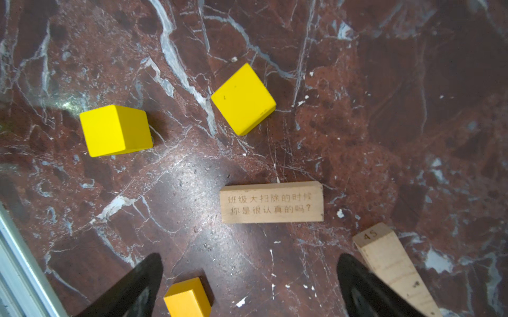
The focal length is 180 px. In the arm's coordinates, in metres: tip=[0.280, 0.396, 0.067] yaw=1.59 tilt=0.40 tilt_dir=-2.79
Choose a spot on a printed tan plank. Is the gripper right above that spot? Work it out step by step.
Printed tan plank: pixel (271, 202)
Where the gripper would land: (253, 225)
Offset right in the image: about 0.013 m
Offset up in the image: about 0.018 m
Image right, in the arm's axes = (cos(yaw), sin(yaw)) = (cos(1.59), sin(1.59)) = (-0.019, 1.000)
Image up, in the arm's axes = (-sin(yaw), cos(yaw)) = (-1.000, -0.019)
Move = offset right * image right + offset up * image up = 0.013 * (-0.019, 1.000) + 0.018 * (-1.000, -0.019) = (-0.018, 0.013) m
New position = tip + move = (0.280, 0.396) + (-0.018, 0.013) = (0.262, 0.409) m
Distance to move = sqrt((-0.018)^2 + 0.013^2) = 0.022 m
Lined up (within 0.02 m)? 0.022 >= 0.02, so no
